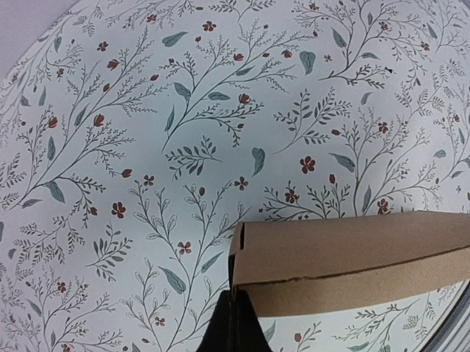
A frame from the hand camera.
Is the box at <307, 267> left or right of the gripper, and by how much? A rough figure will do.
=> Roughly 3 centimetres to the right.
